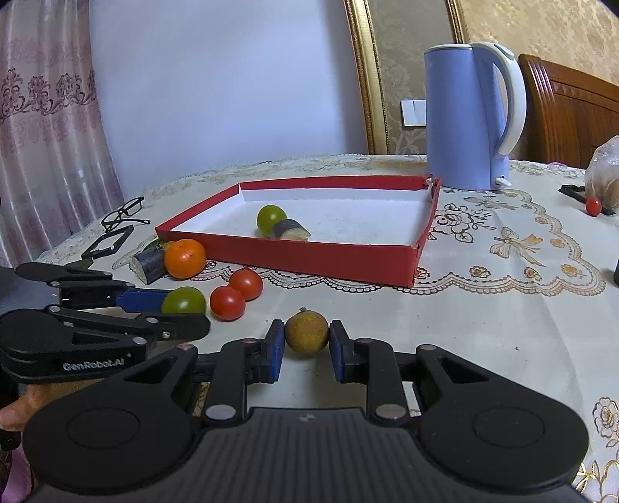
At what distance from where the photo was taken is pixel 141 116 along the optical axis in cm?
106.7

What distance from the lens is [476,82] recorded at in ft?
1.012

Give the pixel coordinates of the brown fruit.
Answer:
(306, 332)

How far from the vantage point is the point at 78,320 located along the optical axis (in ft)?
0.388

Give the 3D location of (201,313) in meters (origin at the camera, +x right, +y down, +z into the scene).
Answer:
(-0.076, 0.040, 0.201)

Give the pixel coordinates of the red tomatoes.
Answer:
(236, 292)

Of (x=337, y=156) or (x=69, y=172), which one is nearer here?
(x=337, y=156)

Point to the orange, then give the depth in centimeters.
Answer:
[185, 258], 27.2 centimeters

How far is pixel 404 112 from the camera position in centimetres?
83.2

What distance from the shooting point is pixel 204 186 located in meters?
0.686

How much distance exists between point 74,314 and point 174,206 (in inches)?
19.58

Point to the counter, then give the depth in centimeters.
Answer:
[484, 329], 15.6 centimeters

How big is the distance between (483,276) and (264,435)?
0.216 metres

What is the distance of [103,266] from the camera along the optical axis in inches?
14.09

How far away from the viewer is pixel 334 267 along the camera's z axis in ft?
0.756

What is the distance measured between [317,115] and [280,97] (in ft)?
0.512

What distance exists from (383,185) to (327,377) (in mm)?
285

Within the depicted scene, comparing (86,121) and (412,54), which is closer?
(412,54)

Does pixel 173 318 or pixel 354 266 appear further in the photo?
pixel 354 266

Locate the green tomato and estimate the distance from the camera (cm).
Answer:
[185, 301], 19.5 cm

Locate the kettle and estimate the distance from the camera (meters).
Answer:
[464, 116], 0.341 meters

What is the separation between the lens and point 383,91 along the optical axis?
0.816 meters

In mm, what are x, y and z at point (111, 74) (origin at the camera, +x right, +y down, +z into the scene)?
(-952, -905, 967)
